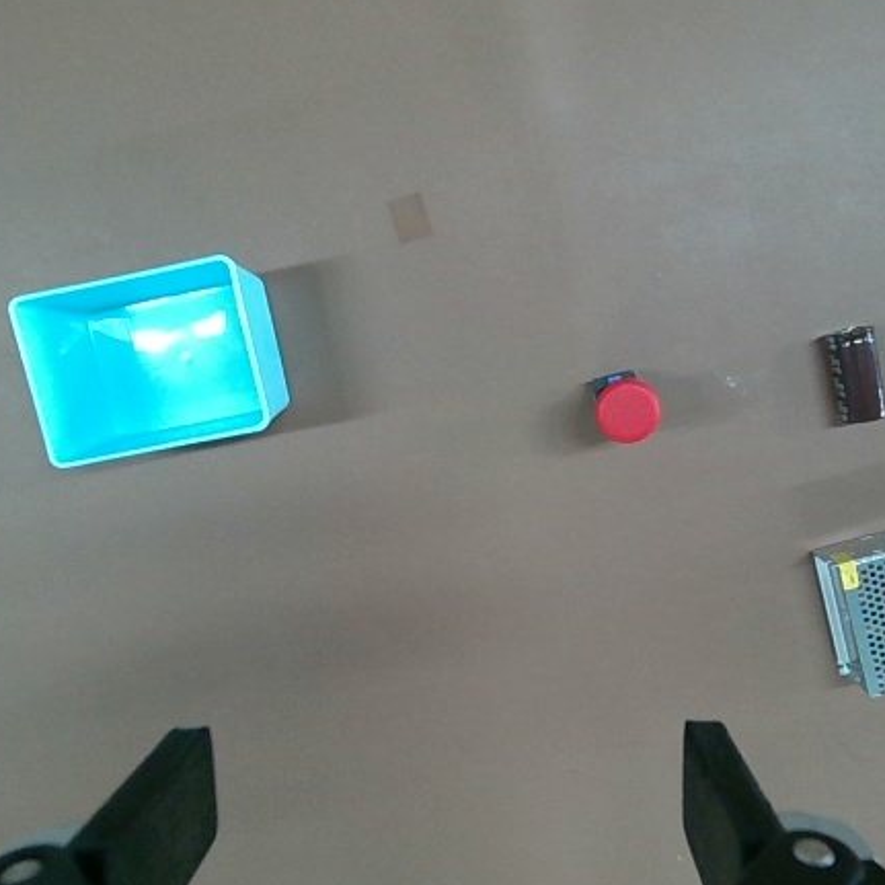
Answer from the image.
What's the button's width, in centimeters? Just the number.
4.1

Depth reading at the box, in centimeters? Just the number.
55.6

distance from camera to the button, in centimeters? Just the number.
48.1

